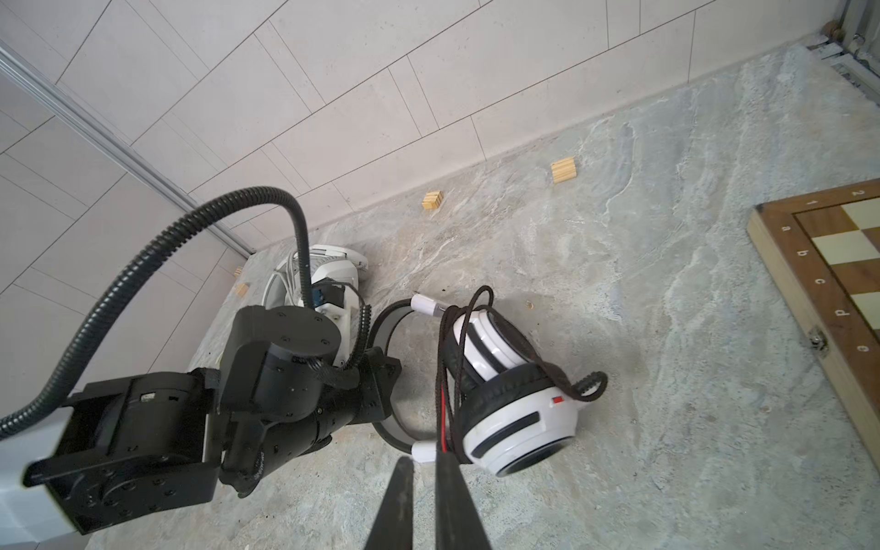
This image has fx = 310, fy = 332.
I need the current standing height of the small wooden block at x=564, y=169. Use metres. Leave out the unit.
0.015
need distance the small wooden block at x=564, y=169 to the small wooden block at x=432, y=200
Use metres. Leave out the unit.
0.222
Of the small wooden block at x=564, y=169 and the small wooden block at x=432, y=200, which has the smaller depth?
small wooden block at x=564, y=169
